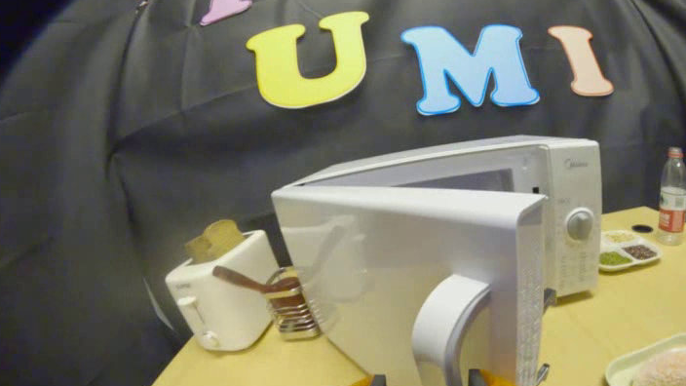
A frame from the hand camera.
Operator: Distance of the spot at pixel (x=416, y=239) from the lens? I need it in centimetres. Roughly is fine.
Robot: 16 cm.
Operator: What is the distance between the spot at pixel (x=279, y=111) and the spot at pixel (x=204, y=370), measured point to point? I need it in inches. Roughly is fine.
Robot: It's about 28 in.
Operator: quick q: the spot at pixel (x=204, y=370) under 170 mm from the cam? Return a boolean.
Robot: false
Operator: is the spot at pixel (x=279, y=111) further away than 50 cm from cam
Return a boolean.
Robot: true
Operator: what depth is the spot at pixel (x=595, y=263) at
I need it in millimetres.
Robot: I'd estimate 337 mm.
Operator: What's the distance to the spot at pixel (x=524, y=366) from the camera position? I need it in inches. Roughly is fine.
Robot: The spot at pixel (x=524, y=366) sits about 5 in away.
